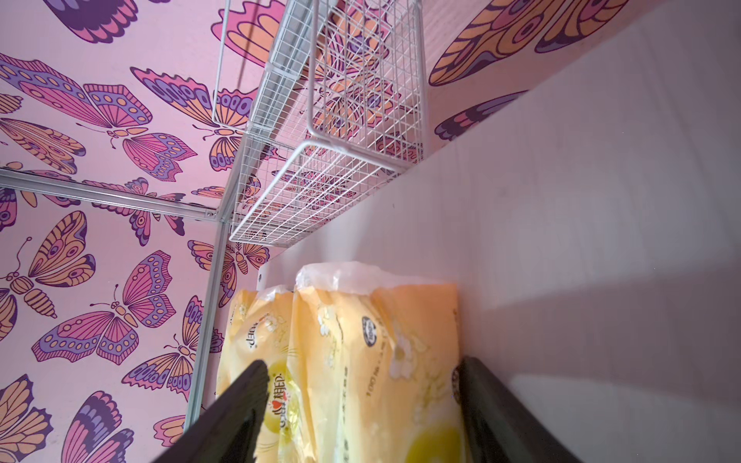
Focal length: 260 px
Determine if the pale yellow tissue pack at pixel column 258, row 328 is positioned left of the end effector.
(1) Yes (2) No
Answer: (1) Yes
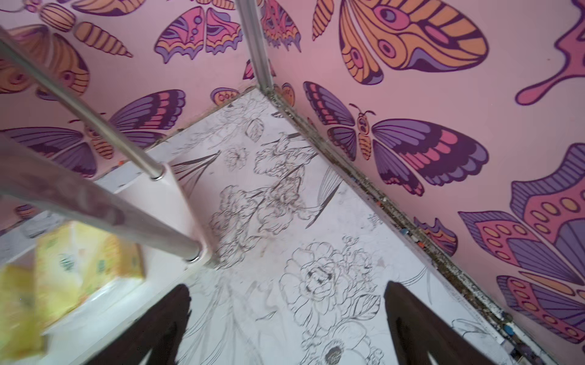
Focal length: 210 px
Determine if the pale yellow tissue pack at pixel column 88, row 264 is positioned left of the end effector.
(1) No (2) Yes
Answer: (2) Yes
